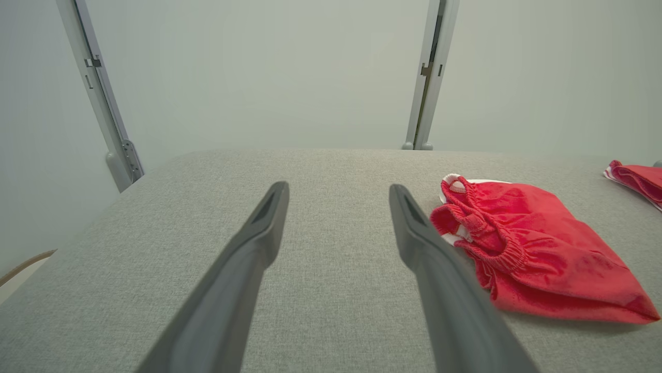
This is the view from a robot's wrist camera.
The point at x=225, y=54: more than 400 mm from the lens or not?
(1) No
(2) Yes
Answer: 2
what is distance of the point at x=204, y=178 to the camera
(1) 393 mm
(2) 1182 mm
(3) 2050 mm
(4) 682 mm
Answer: 1
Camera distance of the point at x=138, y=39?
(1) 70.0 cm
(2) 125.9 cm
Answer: 1
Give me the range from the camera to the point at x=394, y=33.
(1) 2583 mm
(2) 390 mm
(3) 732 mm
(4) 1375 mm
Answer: 3
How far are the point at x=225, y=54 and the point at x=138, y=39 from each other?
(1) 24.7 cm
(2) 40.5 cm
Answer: 1
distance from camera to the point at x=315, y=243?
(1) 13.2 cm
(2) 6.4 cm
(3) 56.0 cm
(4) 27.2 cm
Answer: 4
